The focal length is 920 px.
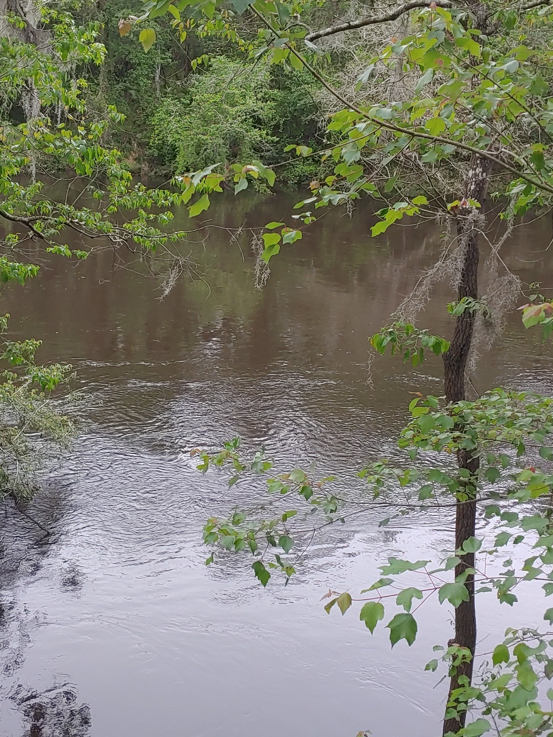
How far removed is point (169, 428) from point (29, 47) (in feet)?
27.0

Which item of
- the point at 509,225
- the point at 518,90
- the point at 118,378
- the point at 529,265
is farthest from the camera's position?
the point at 529,265

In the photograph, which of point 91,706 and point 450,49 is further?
point 91,706

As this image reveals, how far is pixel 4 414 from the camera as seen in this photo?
11517 millimetres

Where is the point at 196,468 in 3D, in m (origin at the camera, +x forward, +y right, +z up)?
(12.98, -1.14, -1.42)

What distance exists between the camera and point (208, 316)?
67.5 feet

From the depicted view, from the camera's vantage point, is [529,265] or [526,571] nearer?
[526,571]

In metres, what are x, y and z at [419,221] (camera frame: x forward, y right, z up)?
(4.70, 0.72, 0.74)

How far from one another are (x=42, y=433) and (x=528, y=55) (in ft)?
33.7

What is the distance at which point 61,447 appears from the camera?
43.2ft

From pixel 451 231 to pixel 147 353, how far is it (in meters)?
12.3

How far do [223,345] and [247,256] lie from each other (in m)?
8.82

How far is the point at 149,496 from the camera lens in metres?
12.2

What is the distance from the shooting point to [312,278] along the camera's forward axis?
24130 millimetres

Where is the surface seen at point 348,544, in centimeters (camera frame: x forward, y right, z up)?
(1121, 88, -215)

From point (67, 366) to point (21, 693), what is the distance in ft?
22.3

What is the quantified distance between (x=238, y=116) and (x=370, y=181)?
1045 inches

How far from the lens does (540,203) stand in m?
4.20

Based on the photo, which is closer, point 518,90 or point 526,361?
point 518,90

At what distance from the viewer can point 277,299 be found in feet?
72.3

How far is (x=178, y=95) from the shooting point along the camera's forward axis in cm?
3296

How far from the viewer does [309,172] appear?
30.7m

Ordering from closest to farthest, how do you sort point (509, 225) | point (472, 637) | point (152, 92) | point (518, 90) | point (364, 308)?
point (518, 90) < point (509, 225) < point (472, 637) < point (364, 308) < point (152, 92)
